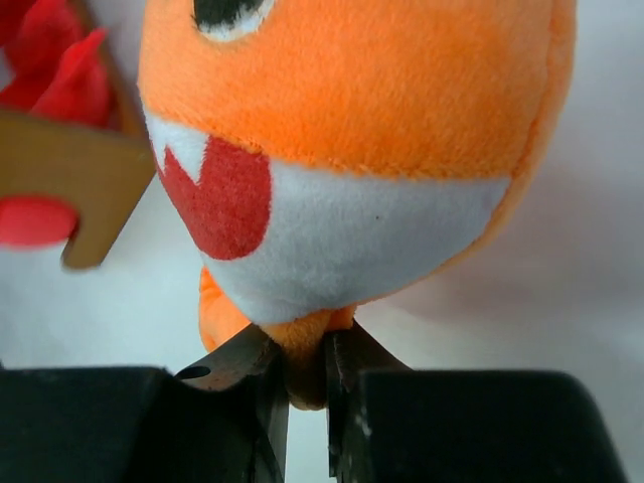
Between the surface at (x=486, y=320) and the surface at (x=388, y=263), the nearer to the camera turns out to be the surface at (x=388, y=263).
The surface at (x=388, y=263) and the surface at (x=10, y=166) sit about 345 millimeters from each other.
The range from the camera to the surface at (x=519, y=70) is 69 millimeters.
